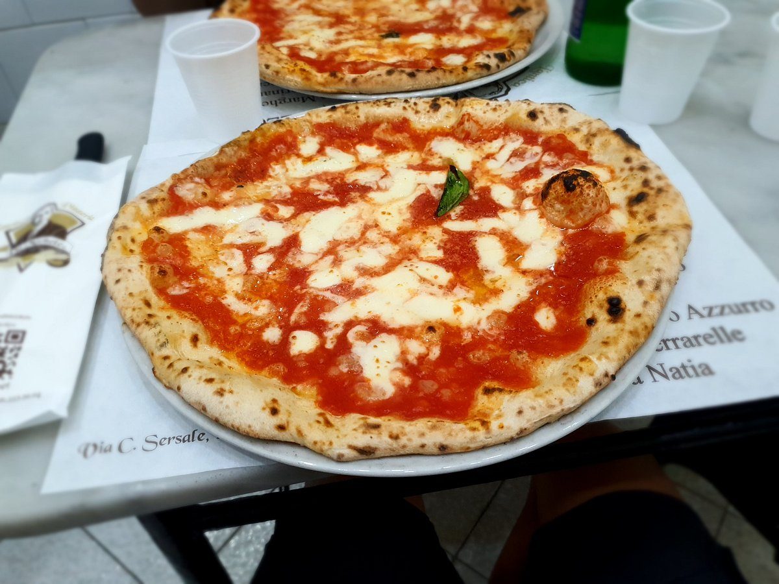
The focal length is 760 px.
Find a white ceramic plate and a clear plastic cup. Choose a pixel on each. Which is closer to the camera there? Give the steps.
White ceramic plate: pixel (410, 459), depth ≈ 36.3 cm
Clear plastic cup: pixel (221, 74), depth ≈ 55.8 cm
Comparison: 36.3 < 55.8
Answer: white ceramic plate
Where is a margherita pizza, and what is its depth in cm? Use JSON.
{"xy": [402, 271], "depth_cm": 45.9}
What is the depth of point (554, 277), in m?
0.450
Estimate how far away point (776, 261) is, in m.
0.481
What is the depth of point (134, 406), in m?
0.410
